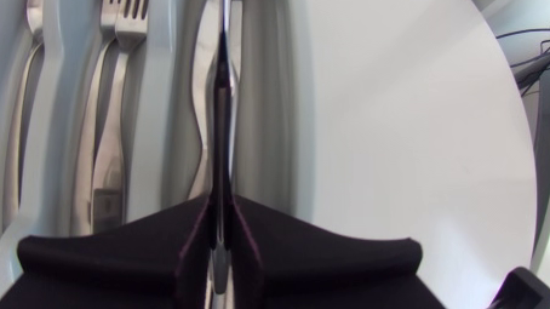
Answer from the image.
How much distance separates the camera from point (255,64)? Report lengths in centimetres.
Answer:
It's roughly 14.8 centimetres from the lens.
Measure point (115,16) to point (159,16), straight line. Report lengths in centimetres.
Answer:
About 4.7 centimetres apart.
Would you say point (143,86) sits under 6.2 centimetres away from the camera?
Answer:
nope
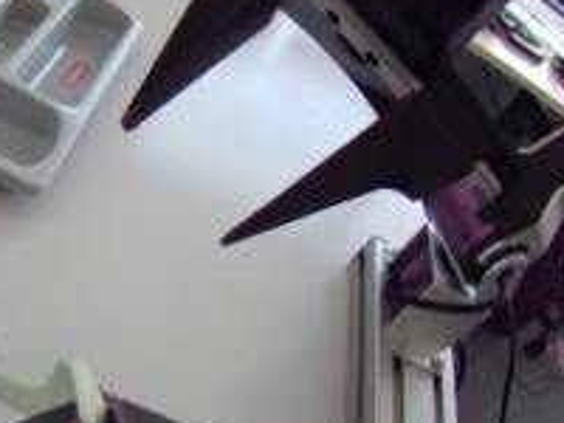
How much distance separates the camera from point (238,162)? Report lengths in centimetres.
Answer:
It's roughly 58.5 centimetres from the lens.
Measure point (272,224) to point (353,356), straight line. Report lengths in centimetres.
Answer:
About 30.0 centimetres apart.
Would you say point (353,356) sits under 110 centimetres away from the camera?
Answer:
yep
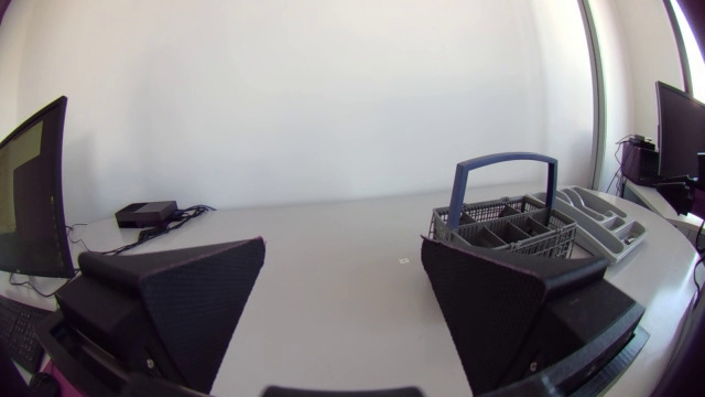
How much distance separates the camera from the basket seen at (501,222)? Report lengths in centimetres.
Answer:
It's roughly 32.2 centimetres from the lens.
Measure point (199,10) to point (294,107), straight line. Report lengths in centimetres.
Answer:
About 52.2 centimetres apart.
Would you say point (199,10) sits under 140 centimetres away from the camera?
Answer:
yep
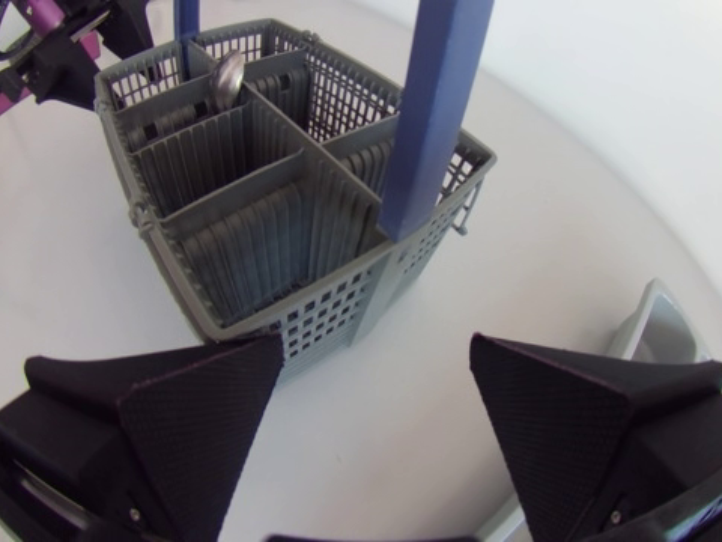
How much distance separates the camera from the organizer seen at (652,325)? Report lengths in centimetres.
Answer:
It's roughly 23.1 centimetres from the lens.
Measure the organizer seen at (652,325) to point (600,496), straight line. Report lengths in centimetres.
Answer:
About 29.9 centimetres apart.
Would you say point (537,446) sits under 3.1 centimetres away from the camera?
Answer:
nope
